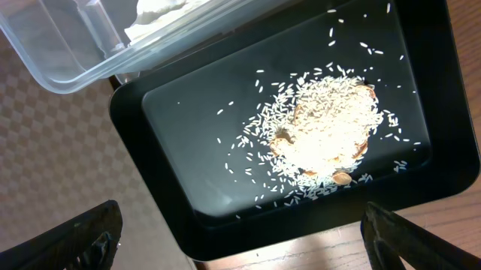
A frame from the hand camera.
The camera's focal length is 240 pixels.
How far does the hand need to go straight ahead to be even with the black tray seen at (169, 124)? ~16.1 centimetres
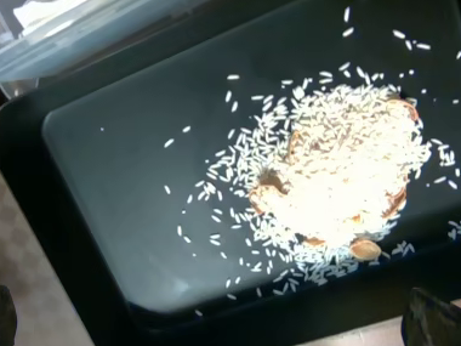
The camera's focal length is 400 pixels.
How far does the hand need to go straight ahead to be even with the black tray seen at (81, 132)? ~16.4 centimetres
